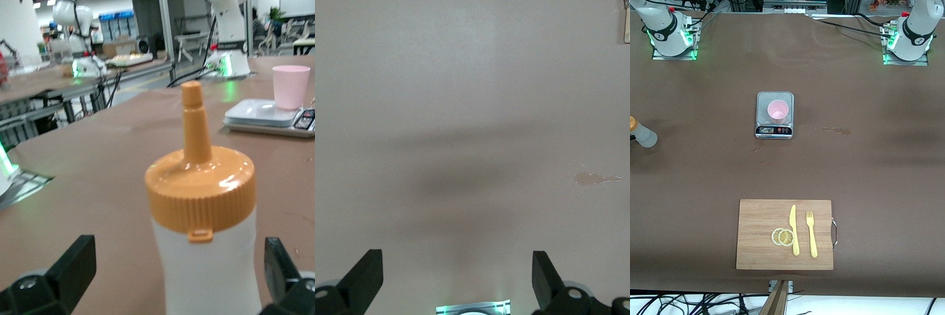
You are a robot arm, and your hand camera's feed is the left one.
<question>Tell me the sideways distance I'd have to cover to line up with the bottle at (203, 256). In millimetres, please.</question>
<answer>It's 12 millimetres right.</answer>
